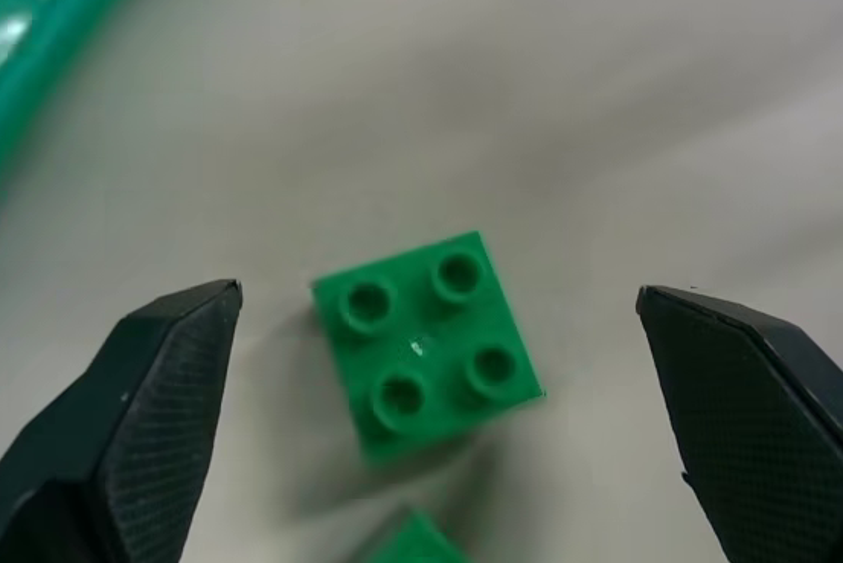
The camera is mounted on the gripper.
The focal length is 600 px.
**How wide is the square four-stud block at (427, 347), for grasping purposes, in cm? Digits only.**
3.2

